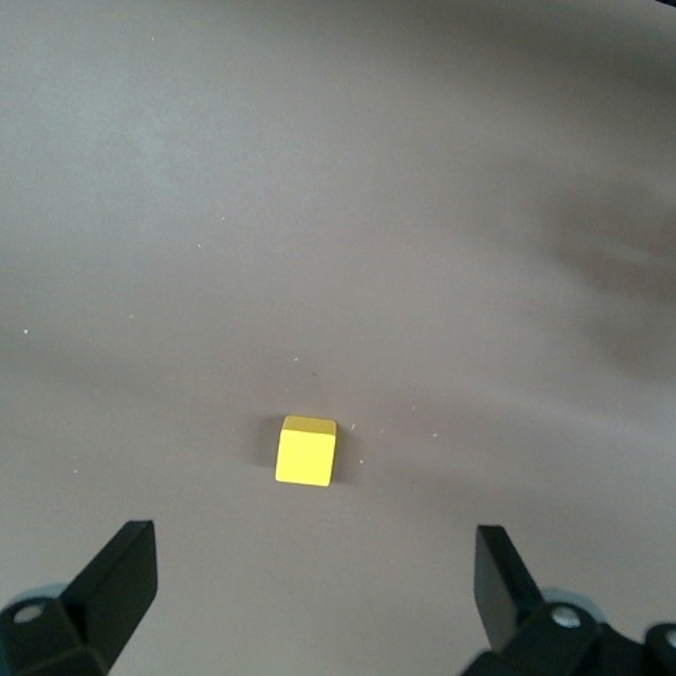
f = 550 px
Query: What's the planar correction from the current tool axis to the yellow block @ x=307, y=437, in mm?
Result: It's 31 millimeters to the left and 66 millimeters down.
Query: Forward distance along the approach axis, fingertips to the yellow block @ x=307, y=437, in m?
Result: The yellow block @ x=307, y=437 is 0.325 meters ahead.
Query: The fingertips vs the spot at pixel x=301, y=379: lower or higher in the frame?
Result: The fingertips are lower in the frame.
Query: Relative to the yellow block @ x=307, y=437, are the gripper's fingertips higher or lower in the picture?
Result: In the picture, the gripper's fingertips appear lower than the yellow block @ x=307, y=437.
